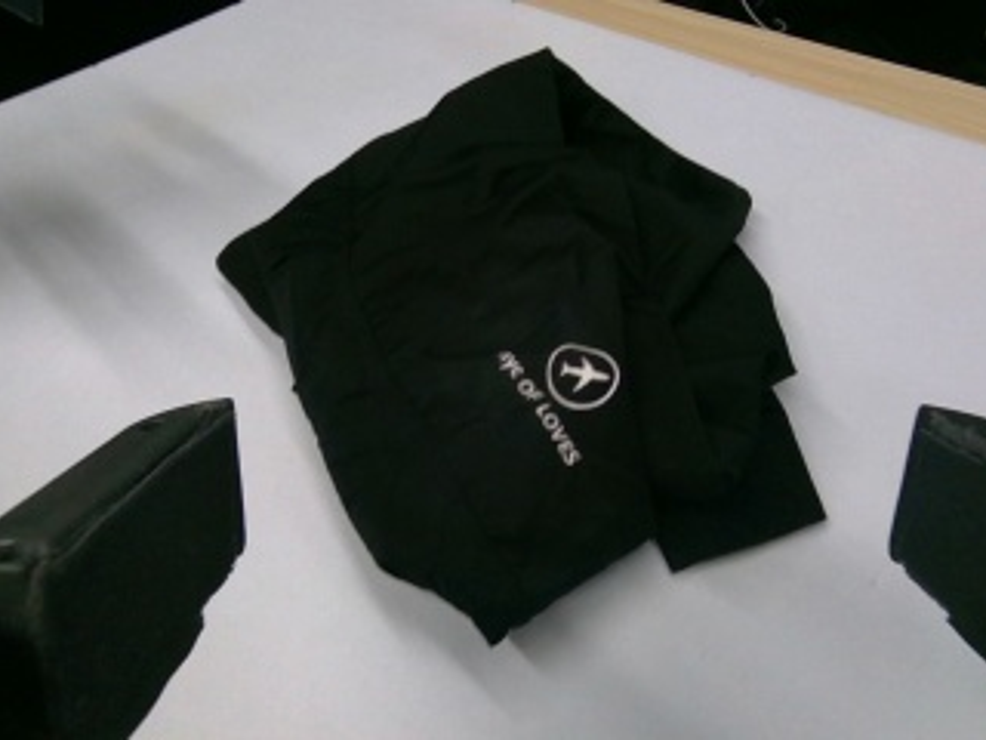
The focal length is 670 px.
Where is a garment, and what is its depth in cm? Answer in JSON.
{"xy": [525, 325], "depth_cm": 22.2}
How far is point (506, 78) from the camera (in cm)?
32.6
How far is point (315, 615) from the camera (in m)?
0.210
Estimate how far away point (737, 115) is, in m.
0.361
